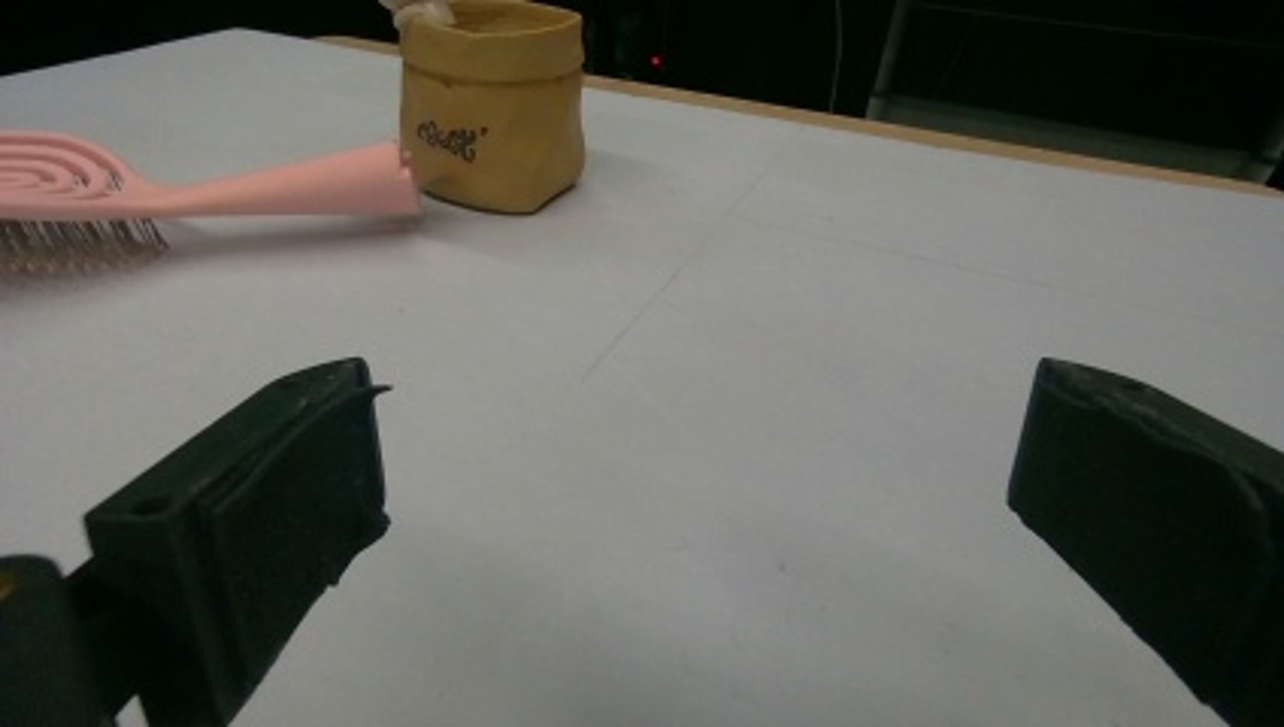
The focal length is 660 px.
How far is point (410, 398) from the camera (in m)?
0.196
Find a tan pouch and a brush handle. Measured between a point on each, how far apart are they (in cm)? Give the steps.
Tan pouch: at (495, 104), depth: about 26.6 cm
Brush handle: at (286, 186), depth: about 25.5 cm
Difference across the image: about 8.7 cm
Depth difference = 26.6 - 25.5 = 1.1 cm
Distance = sqrt(difference across the image^2 + depth difference^2) = sqrt(8.7^2 + 1.1^2) = 8.8 cm
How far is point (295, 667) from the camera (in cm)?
13.1
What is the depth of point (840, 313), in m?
0.241
